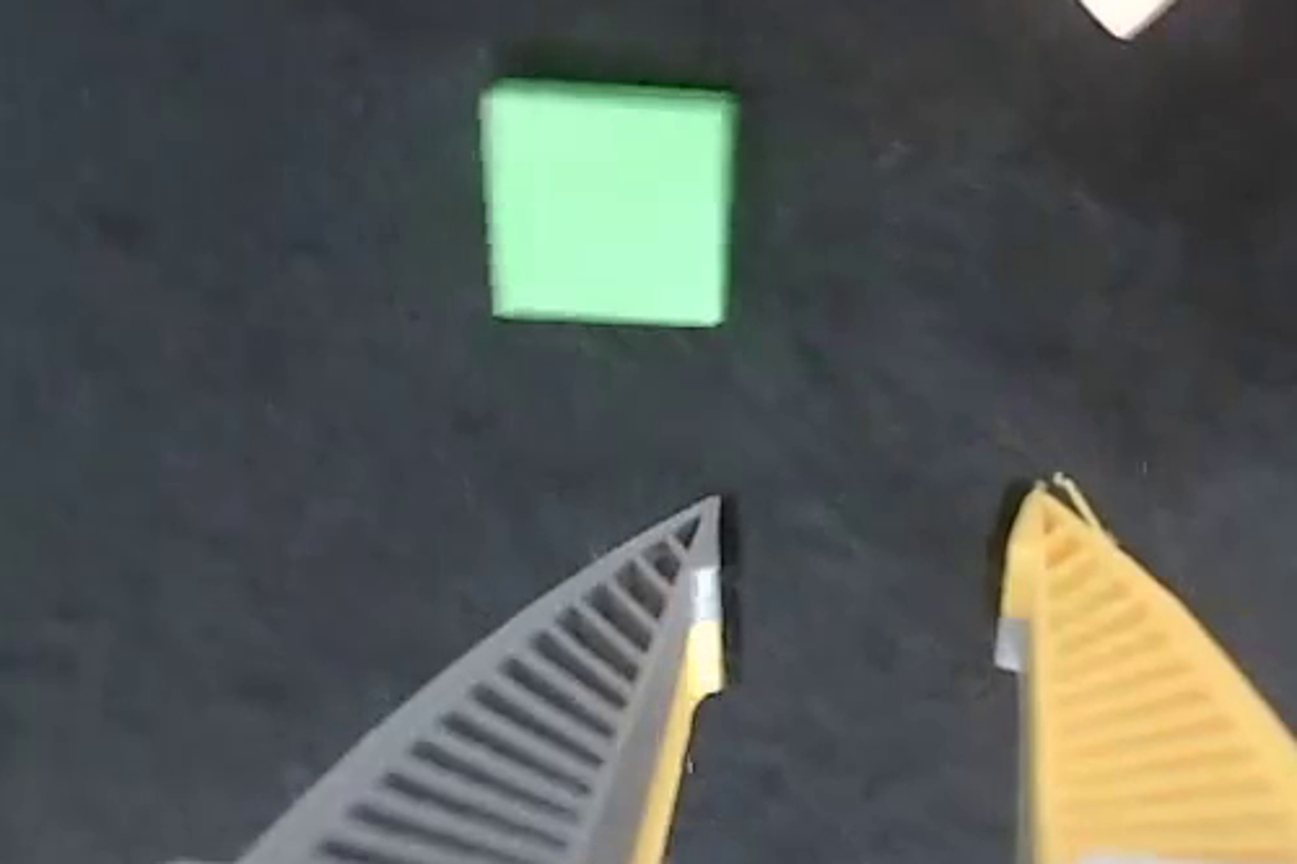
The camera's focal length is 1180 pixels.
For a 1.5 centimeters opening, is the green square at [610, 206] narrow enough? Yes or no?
No.
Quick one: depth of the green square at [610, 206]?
17.5 centimeters.
